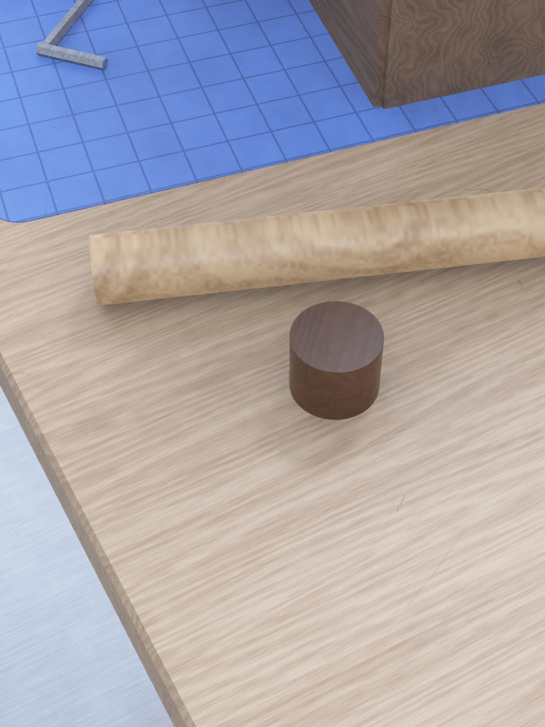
### camera to the cylinder near x=336, y=359 distance pls
Answer in centimeters. Just the number.
37.3

### Is pixel x=292, y=352 farther from the camera than pixel x=529, y=63?
No

### Tell me the distance between pixel x=502, y=113 and the cylinder near x=336, y=359. Answer in centimeters. Just the number.
17.1

### If you stretched a string from pixel x=346, y=447 straight to pixel x=529, y=63, how long would it be (centimeters)? Just the number.
20.8

### Which is more close to camera, pixel x=502, y=113 or pixel x=294, y=233?
pixel x=294, y=233

